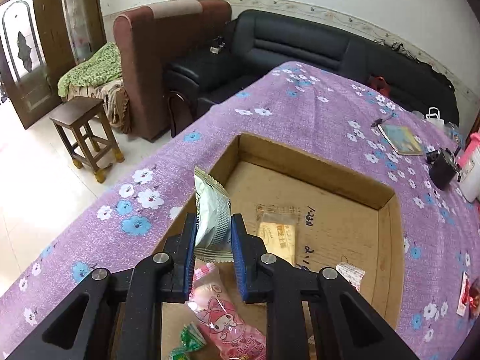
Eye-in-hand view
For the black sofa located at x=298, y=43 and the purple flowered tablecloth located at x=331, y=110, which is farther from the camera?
The black sofa

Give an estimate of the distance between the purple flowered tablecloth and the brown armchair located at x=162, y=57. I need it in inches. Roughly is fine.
Around 42 inches

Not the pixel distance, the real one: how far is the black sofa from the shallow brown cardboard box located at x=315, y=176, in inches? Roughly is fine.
Around 50 inches

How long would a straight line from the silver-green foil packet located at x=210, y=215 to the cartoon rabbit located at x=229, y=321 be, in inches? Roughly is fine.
Around 3 inches

